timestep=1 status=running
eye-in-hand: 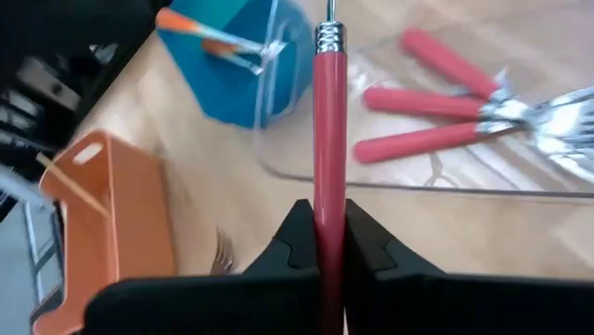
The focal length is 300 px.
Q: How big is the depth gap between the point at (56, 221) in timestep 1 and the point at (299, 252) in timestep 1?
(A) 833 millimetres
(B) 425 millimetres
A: B
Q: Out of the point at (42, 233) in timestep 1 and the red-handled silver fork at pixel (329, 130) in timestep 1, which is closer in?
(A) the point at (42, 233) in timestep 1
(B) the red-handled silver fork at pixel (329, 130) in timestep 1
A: B
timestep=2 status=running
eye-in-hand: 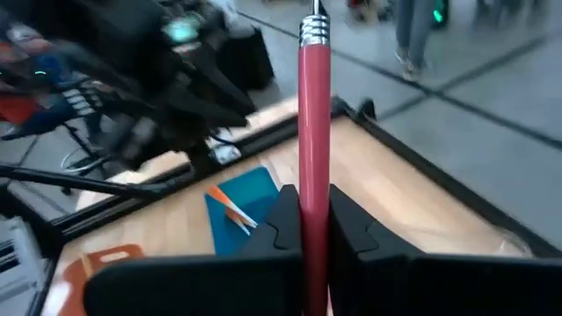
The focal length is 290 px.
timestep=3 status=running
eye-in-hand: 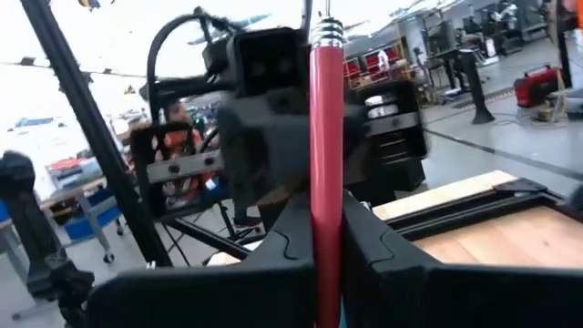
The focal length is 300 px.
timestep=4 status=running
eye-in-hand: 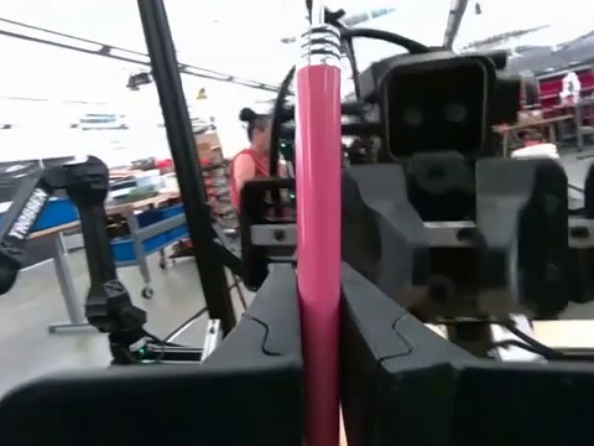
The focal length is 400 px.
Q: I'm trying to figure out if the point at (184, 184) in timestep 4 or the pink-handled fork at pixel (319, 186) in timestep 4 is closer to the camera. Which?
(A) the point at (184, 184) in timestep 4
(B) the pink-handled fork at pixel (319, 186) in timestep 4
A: B
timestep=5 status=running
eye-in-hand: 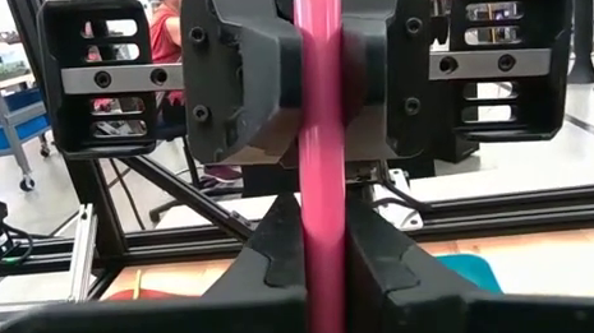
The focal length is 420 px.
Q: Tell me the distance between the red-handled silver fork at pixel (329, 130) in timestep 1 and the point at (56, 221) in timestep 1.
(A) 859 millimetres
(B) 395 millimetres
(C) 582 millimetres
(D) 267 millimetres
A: C
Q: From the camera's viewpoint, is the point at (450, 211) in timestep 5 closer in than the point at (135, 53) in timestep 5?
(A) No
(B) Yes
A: A
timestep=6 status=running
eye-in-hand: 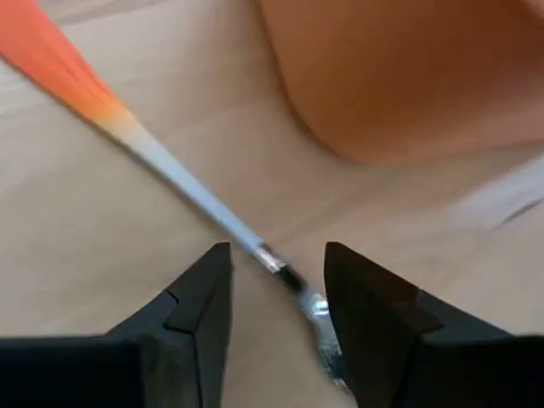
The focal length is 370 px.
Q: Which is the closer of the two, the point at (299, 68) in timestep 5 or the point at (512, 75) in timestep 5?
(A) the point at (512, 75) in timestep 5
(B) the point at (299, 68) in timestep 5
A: B
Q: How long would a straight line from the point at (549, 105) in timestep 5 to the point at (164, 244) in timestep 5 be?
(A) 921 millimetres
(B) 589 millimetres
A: B
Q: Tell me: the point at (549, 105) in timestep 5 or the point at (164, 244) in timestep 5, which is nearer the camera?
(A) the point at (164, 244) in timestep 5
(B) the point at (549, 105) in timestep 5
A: B
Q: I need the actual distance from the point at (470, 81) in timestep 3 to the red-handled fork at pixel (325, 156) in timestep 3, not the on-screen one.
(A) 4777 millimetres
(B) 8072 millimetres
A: A
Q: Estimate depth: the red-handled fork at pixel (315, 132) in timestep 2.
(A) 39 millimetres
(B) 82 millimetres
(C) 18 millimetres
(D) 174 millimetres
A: B
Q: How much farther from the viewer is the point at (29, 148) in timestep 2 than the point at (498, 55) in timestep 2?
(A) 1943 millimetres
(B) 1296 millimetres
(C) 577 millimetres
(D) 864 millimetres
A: D
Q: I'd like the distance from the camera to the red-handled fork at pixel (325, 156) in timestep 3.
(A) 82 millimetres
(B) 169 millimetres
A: A
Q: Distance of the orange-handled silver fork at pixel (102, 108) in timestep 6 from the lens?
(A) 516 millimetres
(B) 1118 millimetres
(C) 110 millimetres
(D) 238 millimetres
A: C
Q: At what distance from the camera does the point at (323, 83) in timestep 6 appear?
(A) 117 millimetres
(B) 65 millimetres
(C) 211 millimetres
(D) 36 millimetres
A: A
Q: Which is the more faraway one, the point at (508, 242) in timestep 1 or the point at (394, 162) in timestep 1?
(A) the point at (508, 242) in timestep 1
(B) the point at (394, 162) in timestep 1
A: B
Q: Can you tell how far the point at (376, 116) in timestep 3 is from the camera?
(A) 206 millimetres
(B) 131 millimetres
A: A
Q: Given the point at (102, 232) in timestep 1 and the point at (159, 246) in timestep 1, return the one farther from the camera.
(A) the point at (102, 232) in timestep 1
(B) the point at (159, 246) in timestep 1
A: A
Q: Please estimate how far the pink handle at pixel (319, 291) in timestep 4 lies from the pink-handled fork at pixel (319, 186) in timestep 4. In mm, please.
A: 21 millimetres
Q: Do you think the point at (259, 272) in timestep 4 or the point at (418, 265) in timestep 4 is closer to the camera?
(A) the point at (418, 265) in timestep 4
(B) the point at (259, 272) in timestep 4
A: A
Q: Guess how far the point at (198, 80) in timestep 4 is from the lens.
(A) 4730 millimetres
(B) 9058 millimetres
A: A
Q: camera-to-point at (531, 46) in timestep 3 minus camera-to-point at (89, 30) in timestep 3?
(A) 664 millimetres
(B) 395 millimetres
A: A
